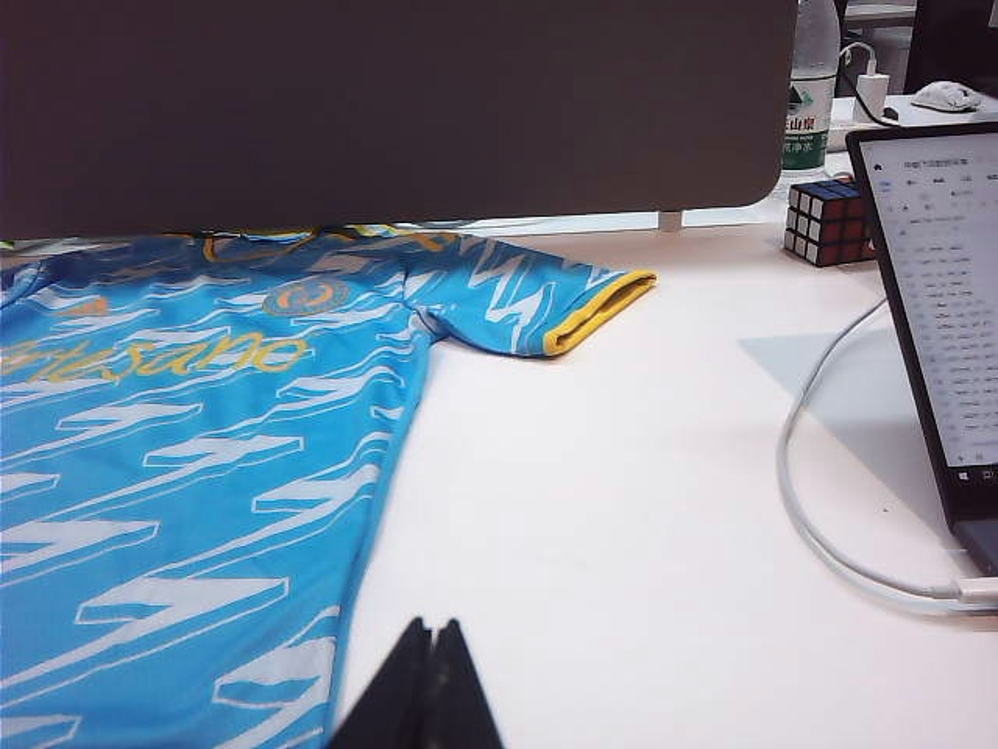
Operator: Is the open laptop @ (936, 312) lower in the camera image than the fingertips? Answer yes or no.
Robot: no
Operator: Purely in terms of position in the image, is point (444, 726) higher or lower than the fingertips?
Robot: lower
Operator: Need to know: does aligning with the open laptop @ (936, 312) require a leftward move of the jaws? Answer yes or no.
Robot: no
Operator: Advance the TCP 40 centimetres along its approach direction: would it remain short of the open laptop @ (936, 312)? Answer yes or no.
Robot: no
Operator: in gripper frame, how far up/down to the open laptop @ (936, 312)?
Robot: down 7.9 centimetres
